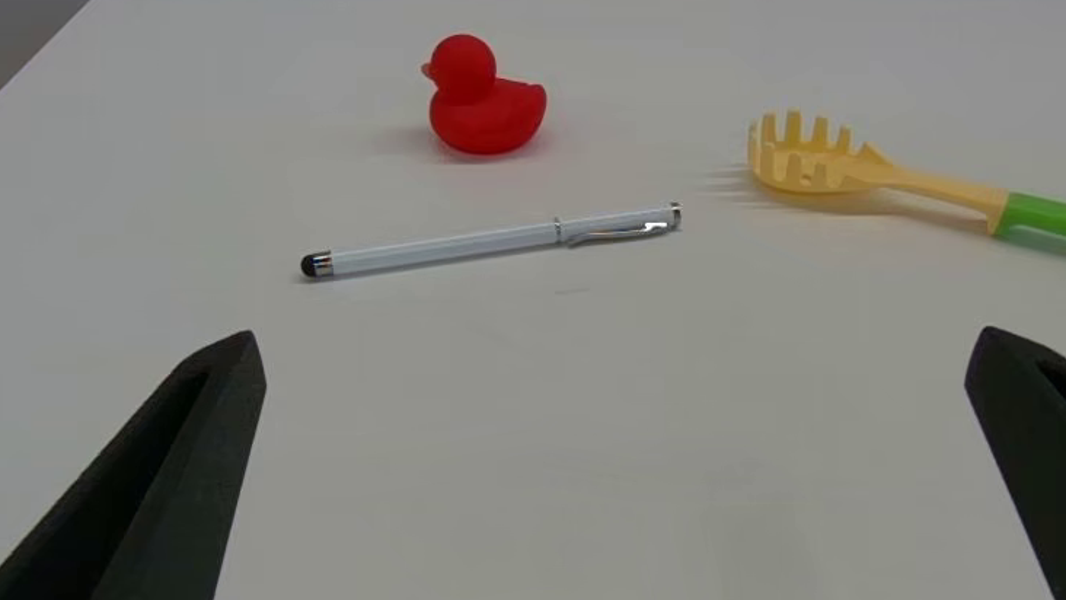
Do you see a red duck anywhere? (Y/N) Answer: Y.
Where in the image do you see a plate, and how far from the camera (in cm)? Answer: I don't see the plate anywhere in the frame.
